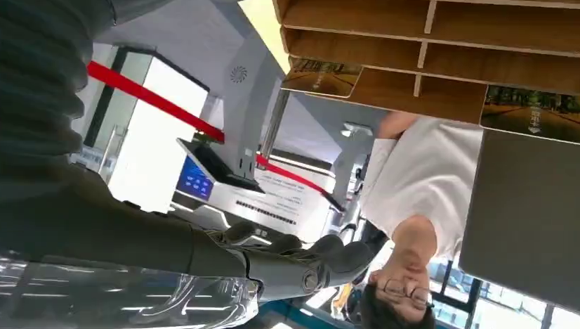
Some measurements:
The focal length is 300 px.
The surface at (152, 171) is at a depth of 137.4 in.
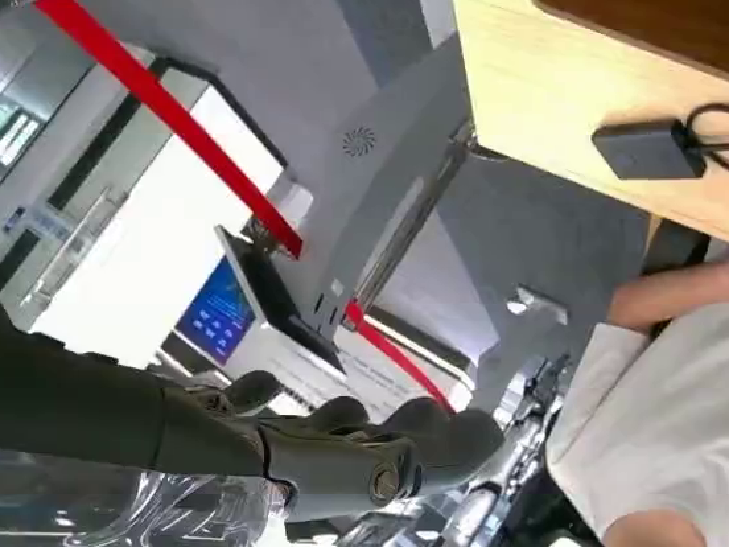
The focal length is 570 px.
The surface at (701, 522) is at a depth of 33.7 in.
